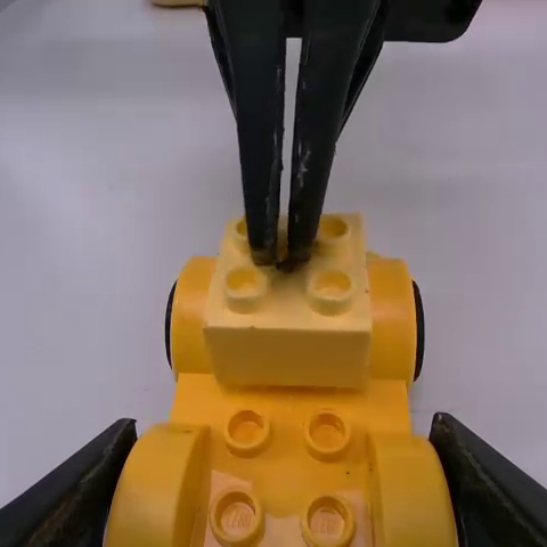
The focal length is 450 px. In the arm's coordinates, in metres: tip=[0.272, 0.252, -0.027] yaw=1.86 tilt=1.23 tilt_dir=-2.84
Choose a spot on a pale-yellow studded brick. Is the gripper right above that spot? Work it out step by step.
Pale-yellow studded brick: at (288, 356)
Where the gripper would land: (285, 442)
Error right in the picture ≈ 0.001 m
Error up in the picture ≈ 0.008 m
Picture right, in the arm's axes = (cos(yaw), sin(yaw)) = (cos(1.86), sin(1.86)) = (-0.285, 0.958)
Picture up, in the arm's axes = (-sin(yaw), cos(yaw)) = (-0.958, -0.285)
Move = error right × picture right + error up × picture up = 0.001 × (-0.285, 0.958) + 0.008 × (-0.958, -0.285) = (-0.008, -0.001) m
New position = tip + move = (0.272, 0.252) + (-0.008, -0.001) = (0.264, 0.251) m
Length of the move = √((-0.008)² + (-0.001)²) = 0.008 m
Lined up (within 0.02 m)? 0.008 < 0.02, so yes
